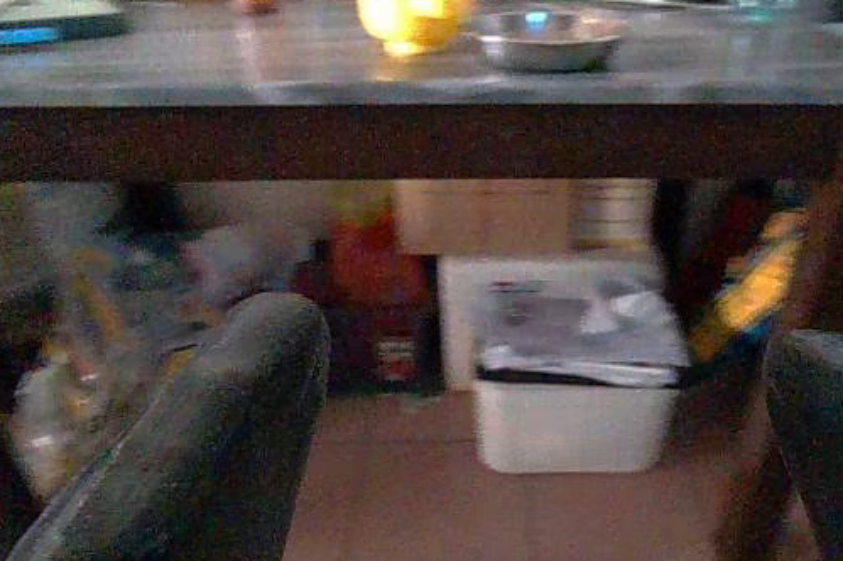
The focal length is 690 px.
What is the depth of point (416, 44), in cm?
66.5
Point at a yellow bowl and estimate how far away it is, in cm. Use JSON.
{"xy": [406, 12], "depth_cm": 63.9}
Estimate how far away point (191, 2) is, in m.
0.948
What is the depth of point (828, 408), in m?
0.085
